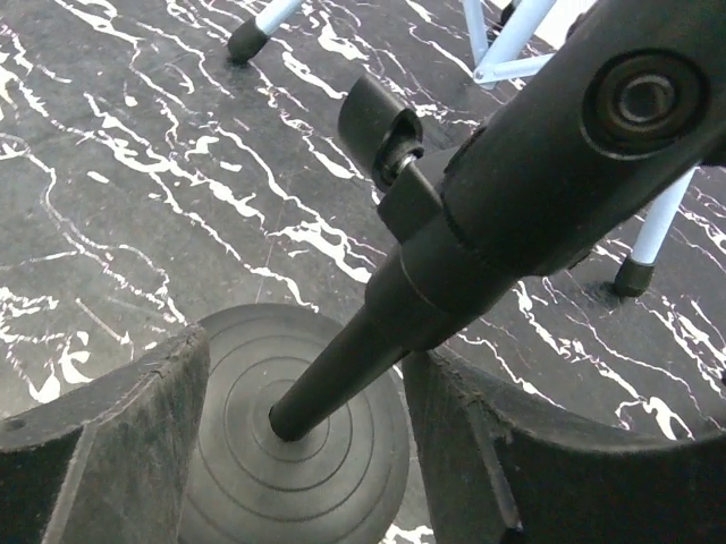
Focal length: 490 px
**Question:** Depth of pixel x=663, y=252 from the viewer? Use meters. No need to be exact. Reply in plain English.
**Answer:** Looking through the camera, pixel x=663, y=252 is about 0.39 meters away.

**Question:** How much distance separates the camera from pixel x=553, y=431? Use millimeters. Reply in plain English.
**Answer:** In this image, the depth of pixel x=553, y=431 is roughly 72 millimeters.

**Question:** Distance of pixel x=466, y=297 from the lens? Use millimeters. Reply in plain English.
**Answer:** Measured from the camera, pixel x=466, y=297 is 87 millimeters away.

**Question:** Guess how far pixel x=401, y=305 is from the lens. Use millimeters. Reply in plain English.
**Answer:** The distance from the camera to pixel x=401, y=305 is 95 millimeters.

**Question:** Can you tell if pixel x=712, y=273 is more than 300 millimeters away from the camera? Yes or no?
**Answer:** Yes

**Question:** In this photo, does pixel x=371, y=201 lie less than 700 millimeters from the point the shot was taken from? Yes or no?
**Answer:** Yes

